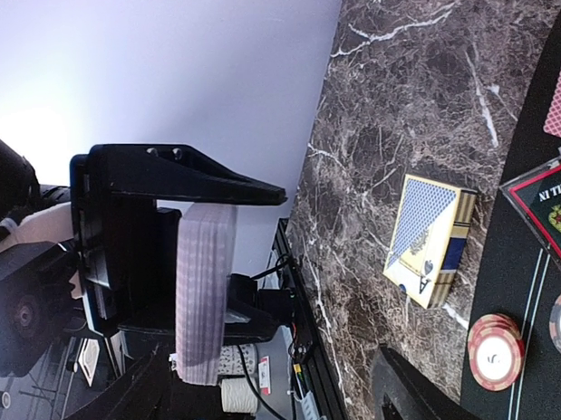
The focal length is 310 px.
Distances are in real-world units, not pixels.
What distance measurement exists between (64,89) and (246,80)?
341 millimetres

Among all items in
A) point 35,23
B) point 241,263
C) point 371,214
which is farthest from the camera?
point 241,263

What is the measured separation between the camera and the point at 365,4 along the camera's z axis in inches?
13.81

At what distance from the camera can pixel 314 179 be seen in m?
0.501

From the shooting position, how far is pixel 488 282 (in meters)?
0.168

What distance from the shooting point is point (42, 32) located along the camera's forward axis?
377mm

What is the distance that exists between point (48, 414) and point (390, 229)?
5.121 m

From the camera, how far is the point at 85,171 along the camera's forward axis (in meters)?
0.128

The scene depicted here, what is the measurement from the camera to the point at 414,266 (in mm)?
222

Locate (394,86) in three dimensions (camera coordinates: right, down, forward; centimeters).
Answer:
(12.0, -12.9, 29.3)

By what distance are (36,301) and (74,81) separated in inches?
20.85

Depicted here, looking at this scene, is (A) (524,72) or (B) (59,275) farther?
(A) (524,72)

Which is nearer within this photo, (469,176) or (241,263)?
(469,176)

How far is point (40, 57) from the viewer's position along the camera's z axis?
1.313 feet

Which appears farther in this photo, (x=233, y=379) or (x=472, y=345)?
(x=233, y=379)

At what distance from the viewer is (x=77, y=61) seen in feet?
1.393

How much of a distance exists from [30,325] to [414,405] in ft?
0.392

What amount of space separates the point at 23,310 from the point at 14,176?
0.110 m

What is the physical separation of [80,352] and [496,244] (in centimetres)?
537.9

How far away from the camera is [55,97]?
0.445 meters

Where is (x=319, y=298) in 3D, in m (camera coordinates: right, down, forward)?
(0.057, 0.128, 0.435)

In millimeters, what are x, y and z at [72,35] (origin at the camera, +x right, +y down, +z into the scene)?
(-363, -308, 399)

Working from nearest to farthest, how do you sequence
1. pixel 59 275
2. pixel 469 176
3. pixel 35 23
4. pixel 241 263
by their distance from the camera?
1. pixel 59 275
2. pixel 469 176
3. pixel 35 23
4. pixel 241 263
